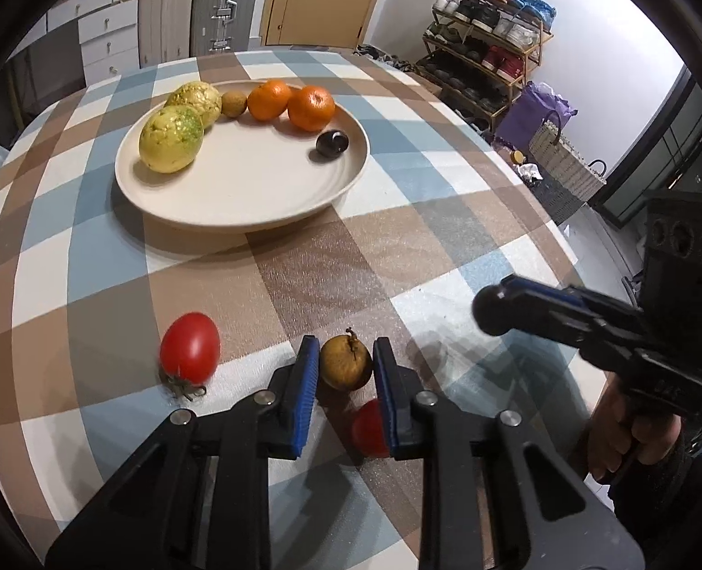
<question>Distance, the red tomato at <190, 347> to the dark plum at <333, 143> (m)?</question>
<answer>0.175</answer>
<question>Distance, the small brown fruit at <345, 362> to the cream plate at <244, 202> (m)?</question>
<answer>0.124</answer>
<question>Distance, point <266, 272> to the wicker basket at <564, 163> (m)?</question>
<answer>1.098</answer>
<question>Distance, point <433, 288> to point <190, 90> (m)?</question>
<answer>0.243</answer>
